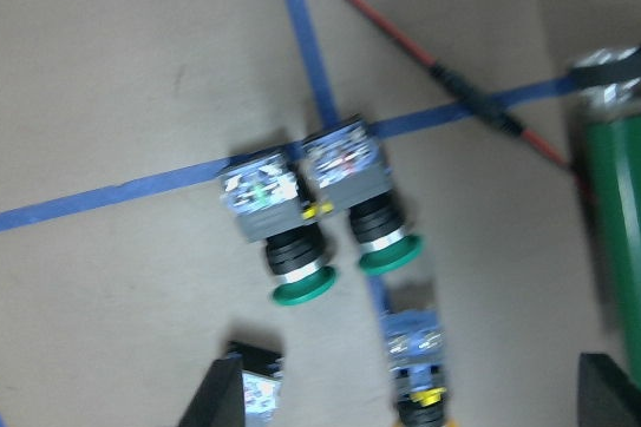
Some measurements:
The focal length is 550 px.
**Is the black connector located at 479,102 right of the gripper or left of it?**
right

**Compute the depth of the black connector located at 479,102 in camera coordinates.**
approximately 28.6 centimeters

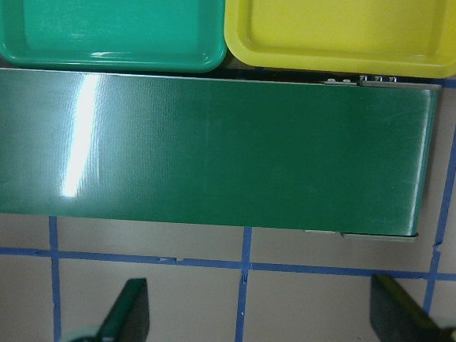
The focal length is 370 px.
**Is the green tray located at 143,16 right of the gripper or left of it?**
left

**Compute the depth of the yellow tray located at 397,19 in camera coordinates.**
approximately 40.3 centimeters

